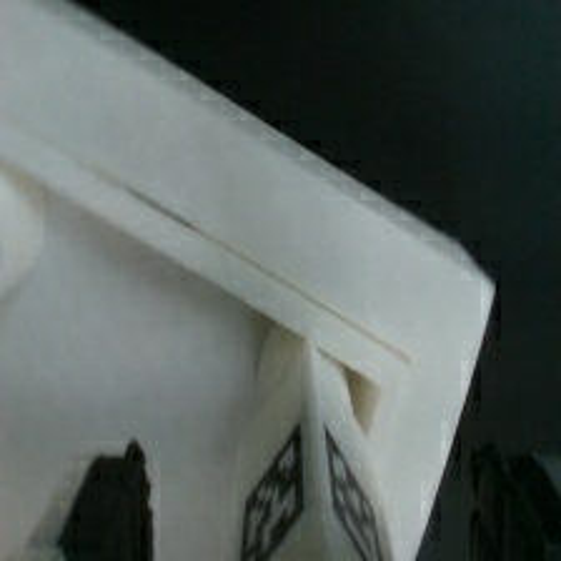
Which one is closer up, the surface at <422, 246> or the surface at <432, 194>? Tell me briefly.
The surface at <422, 246> is the nearer one.
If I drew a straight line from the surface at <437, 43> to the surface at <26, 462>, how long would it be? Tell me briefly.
About 17.9 centimeters, straight-line.
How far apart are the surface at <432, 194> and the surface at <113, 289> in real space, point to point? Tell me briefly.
I'd say 11.8 centimeters.
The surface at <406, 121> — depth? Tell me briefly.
14.0 centimeters from the camera.
